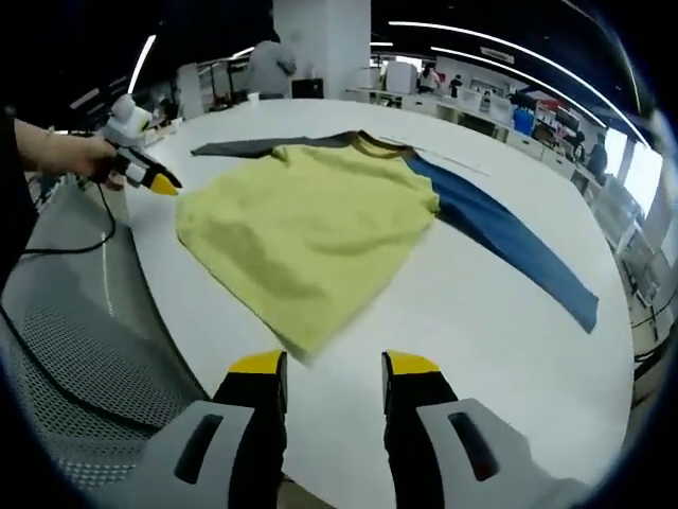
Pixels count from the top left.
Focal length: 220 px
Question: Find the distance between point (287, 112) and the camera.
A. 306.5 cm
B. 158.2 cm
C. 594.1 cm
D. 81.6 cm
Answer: D. 81.6 cm

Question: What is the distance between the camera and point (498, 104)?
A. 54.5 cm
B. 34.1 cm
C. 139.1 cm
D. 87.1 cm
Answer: C. 139.1 cm

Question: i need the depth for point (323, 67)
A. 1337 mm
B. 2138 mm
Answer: B. 2138 mm

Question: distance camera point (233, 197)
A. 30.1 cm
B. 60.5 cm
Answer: A. 30.1 cm

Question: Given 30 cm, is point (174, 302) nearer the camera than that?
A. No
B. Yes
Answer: B. Yes

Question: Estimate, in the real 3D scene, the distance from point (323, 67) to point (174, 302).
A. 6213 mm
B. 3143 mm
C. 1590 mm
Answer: B. 3143 mm

